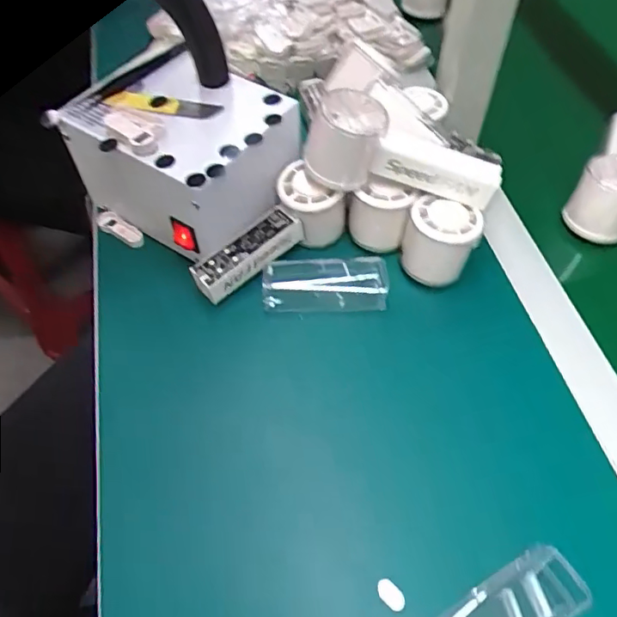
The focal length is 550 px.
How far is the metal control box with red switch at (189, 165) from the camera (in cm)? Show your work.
Endpoints: (78, 95), (273, 207)
Real size ≈ 19.6 cm
Size in pixels = √((273 − 78)² + (207 − 95)²) = 225 px
Distance from the camera = focal length × real size ÷ size in pixels = 550 × 19.6 ÷ 225 = 47.9 cm
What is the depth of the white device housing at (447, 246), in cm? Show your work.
Endpoints: (452, 200), (429, 287)
Real size ≈ 7.4 cm
Size in pixels = √((452 − 429)² + (287 − 200)²) = 90 px
Distance from the camera = focal length × real size ÷ size in pixels = 550 × 7.4 ÷ 90 = 45.2 cm
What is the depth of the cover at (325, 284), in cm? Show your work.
Endpoints: (262, 288), (389, 283)
Real size ≈ 10.5 cm
Size in pixels = √((389 − 262)² + (288 − 283)²) = 127 px
Distance from the camera = focal length × real size ÷ size in pixels = 550 × 10.5 ÷ 127 = 45.5 cm
